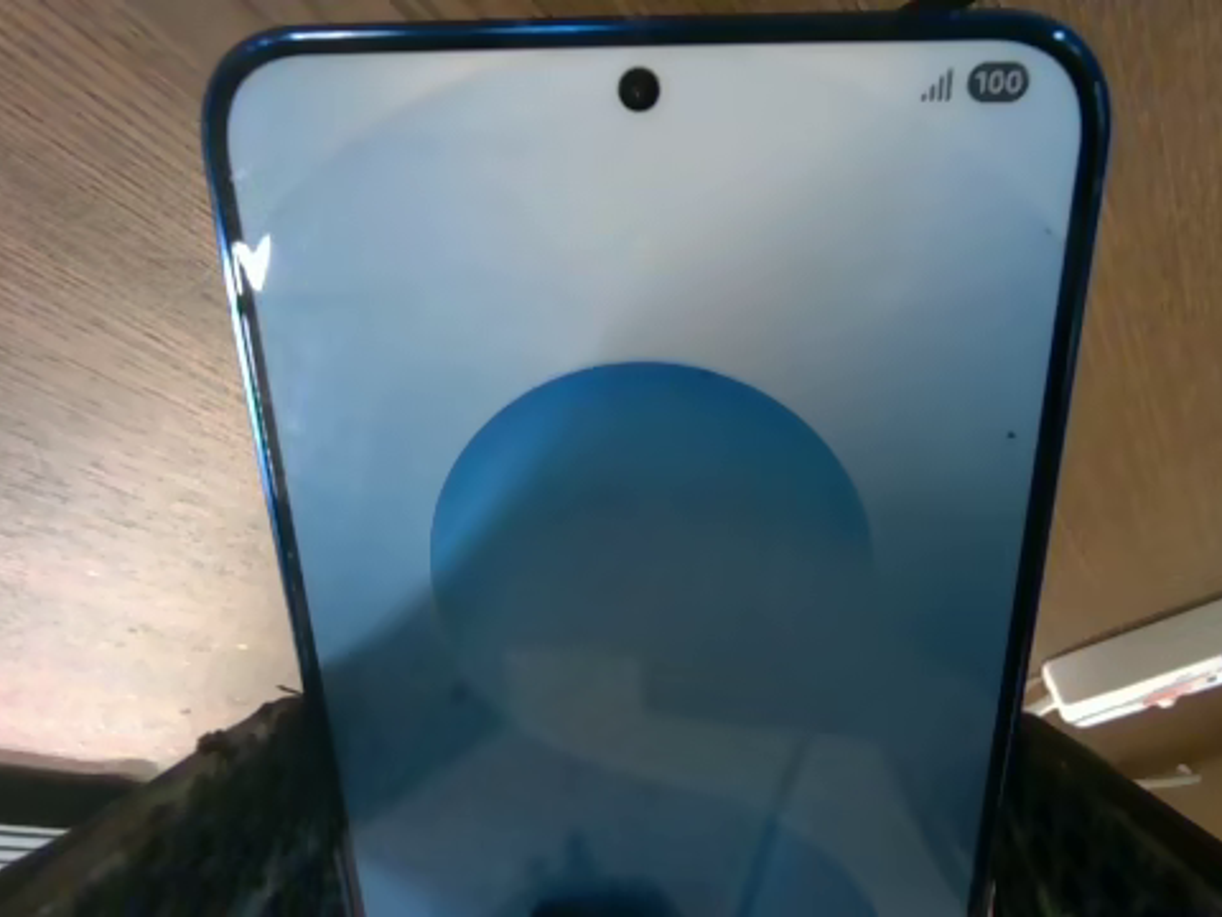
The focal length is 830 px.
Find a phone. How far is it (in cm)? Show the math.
Pixel: (655, 263)
Opposite edges: (263, 464), (1057, 464)
Apparent size = 1057 - 263 = 794 px
True size ≈ 7.6 cm
Depth = focal length * true size / apparent size = 830 * 7.6 / 794 = 7.9 cm
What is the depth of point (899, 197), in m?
0.068
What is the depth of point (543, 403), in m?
0.078
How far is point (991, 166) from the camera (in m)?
0.067
